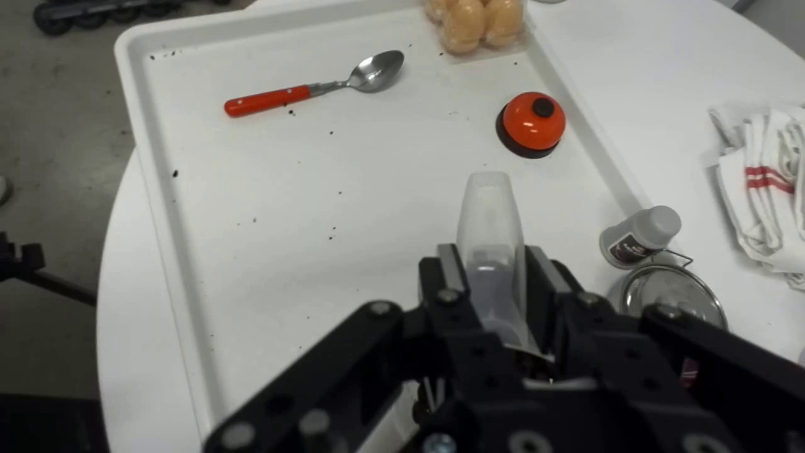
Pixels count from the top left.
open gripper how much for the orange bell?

approx. 2.6 inches

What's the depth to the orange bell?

approx. 18.2 inches

